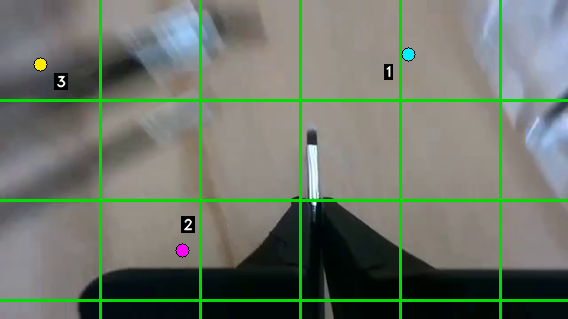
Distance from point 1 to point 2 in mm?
approximately 155 millimetres

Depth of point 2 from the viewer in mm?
approximately 120 millimetres

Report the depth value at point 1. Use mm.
approximately 161 millimetres

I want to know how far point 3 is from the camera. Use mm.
approximately 149 millimetres

